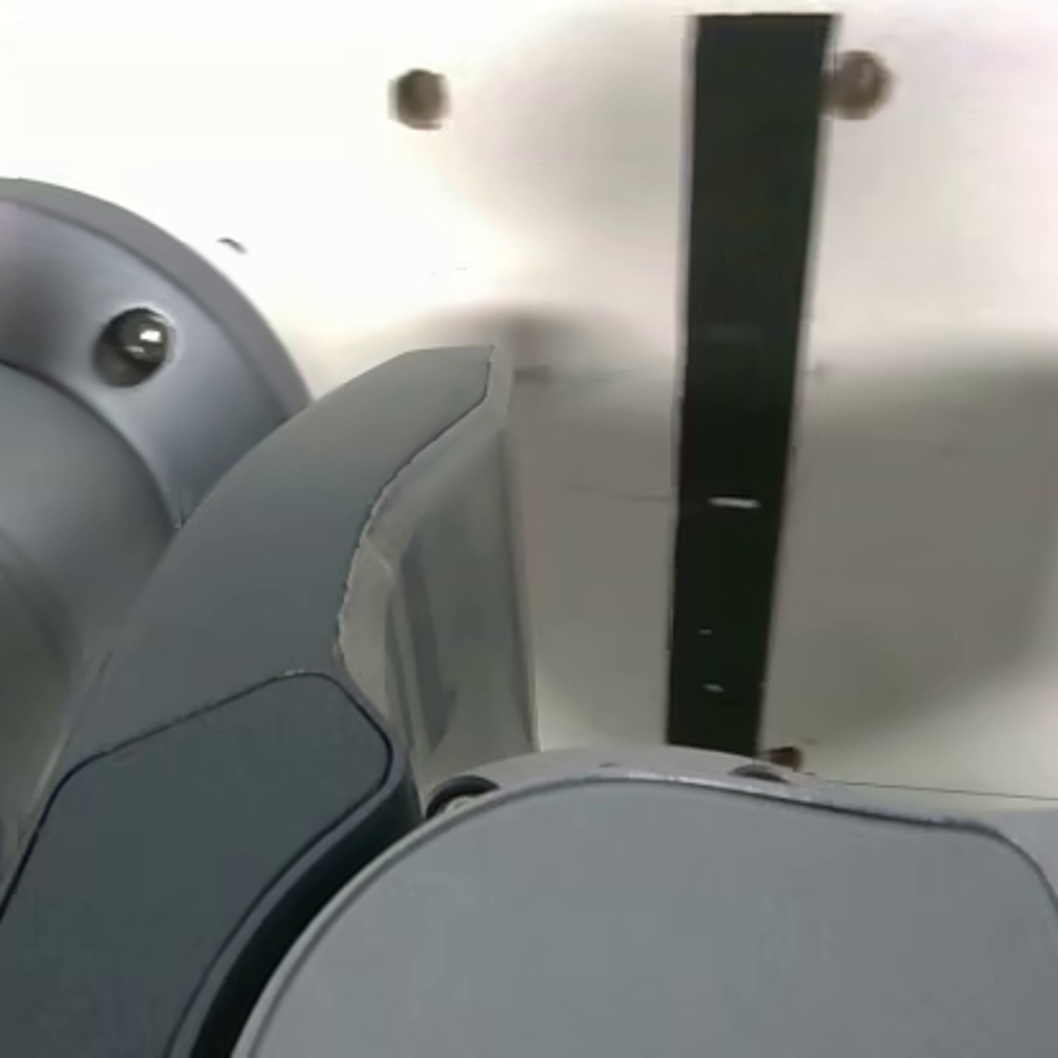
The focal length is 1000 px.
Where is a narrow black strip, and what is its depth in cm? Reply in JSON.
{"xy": [758, 65], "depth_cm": 14.3}
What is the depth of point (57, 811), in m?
0.068
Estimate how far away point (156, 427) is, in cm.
16.4
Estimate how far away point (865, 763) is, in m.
0.206
